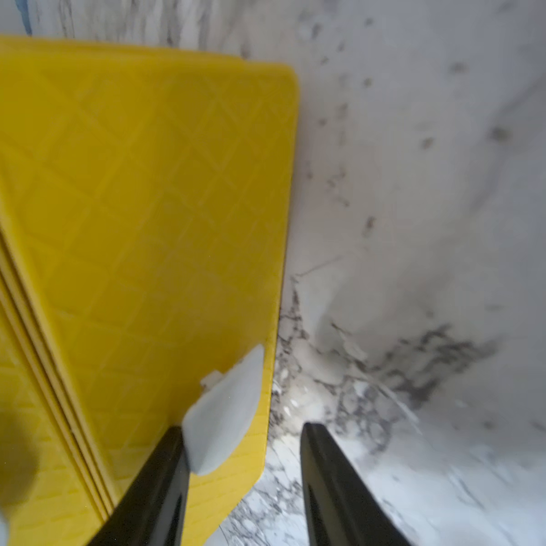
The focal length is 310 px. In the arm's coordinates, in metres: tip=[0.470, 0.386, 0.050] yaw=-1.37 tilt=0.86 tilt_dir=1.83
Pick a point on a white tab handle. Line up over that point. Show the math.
White tab handle: at (224, 417)
Going straight down, the gripper lands at: (318, 377)
Error right in the picture ~ -0.009 m
Error up in the picture ~ 0.003 m
Picture right, in the arm's axes = (cos(yaw), sin(yaw)) = (cos(-1.37), sin(-1.37)) = (0.199, -0.980)
Picture up, in the arm's axes = (-sin(yaw), cos(yaw)) = (0.980, 0.199)
Move = error right * picture right + error up * picture up = -0.009 * (0.199, -0.980) + 0.003 * (0.980, 0.199) = (0.001, 0.009) m
Target = tip + move = (0.470, 0.386) + (0.001, 0.009) = (0.471, 0.395) m
Length of the move = sqrt(0.001**2 + 0.009**2) = 0.009 m
Lined up before moving (within 0.02 m)? 0.009 < 0.02, so yes
